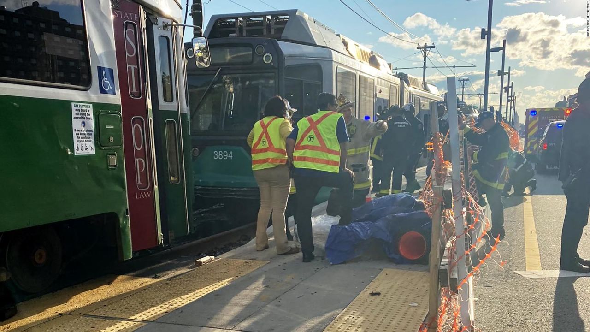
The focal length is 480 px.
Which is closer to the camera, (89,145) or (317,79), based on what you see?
(89,145)

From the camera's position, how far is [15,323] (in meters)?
3.86

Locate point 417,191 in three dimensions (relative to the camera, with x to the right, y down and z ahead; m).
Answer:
(2.71, 0.56, 10.59)

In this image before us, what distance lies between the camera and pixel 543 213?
843 cm

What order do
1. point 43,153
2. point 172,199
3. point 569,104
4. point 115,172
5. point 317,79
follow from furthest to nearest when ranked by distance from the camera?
point 569,104, point 317,79, point 172,199, point 115,172, point 43,153

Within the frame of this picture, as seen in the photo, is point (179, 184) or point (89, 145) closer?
point (89, 145)

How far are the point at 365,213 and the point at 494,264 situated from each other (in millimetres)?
1603

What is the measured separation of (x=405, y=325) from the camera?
11.4 ft

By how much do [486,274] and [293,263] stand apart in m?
2.03

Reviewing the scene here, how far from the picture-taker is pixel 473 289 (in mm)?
4453

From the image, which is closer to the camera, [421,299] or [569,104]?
[421,299]

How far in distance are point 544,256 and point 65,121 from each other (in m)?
5.34

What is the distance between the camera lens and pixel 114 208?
4375 millimetres

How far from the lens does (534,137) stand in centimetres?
2072

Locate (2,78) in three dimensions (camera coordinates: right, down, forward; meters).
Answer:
(-2.13, -0.63, 3.47)

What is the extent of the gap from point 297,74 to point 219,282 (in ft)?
14.0

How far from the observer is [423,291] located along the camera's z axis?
418 cm

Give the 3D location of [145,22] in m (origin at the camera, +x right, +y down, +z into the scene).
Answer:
(-1.53, -1.47, 4.90)

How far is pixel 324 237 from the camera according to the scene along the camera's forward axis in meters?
6.09

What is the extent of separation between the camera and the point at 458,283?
3.00 metres

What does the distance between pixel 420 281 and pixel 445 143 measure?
7.50 feet

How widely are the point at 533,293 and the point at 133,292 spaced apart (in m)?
3.74

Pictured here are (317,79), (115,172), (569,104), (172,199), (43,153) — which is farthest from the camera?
(569,104)
